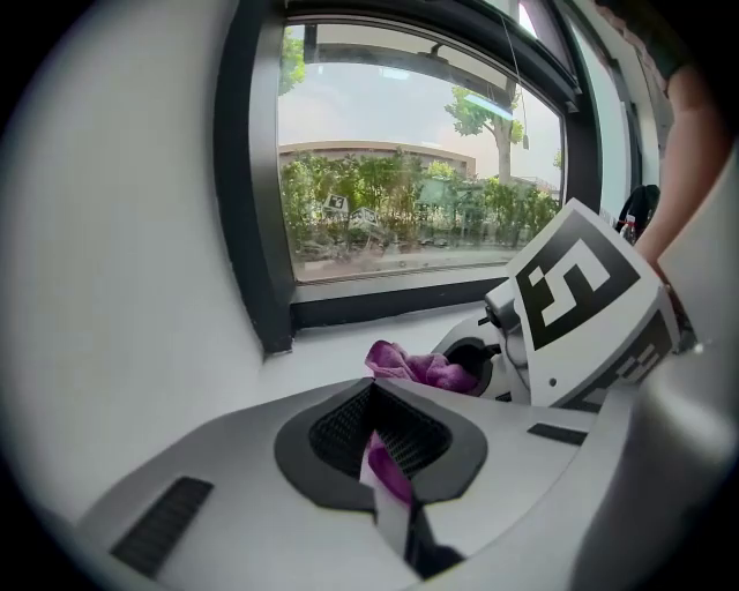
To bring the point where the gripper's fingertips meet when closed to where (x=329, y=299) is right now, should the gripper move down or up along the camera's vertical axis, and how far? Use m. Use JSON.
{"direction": "up", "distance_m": 0.044}

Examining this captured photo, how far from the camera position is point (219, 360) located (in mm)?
128

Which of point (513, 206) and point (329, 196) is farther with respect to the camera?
point (513, 206)

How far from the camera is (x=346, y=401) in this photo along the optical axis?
0.073 meters

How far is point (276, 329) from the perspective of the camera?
0.218 m

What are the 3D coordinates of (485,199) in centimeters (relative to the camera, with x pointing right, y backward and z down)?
(28.2, -35.2, -23.3)

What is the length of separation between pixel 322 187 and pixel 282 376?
0.313m

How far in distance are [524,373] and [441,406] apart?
54 mm

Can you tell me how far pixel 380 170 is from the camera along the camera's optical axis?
0.948 ft

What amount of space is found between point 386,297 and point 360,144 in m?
0.284

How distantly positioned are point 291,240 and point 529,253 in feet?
1.099

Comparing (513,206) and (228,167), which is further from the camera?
(513,206)

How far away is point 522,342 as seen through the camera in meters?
0.078

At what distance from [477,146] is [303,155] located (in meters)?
0.383

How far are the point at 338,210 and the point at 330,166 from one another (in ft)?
0.269

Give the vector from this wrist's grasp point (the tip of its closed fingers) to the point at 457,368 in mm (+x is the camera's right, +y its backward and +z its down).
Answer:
(65, -20, 9)

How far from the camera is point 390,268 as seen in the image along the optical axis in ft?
1.226

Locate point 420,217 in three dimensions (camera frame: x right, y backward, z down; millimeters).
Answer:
(106, -344, -162)

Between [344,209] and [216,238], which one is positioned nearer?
[216,238]

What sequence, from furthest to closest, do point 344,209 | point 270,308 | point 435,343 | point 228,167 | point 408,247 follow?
point 408,247
point 344,209
point 435,343
point 270,308
point 228,167

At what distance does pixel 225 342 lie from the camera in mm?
144

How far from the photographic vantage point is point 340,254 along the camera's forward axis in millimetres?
339

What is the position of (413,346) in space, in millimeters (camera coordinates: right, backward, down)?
(65, -250, 79)

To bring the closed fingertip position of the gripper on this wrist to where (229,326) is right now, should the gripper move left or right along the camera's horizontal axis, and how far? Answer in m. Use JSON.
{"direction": "left", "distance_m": 0.159}

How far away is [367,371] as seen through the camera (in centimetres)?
21.3

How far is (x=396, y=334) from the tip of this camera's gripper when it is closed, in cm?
17.0

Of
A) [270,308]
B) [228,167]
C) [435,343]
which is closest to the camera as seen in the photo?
[228,167]
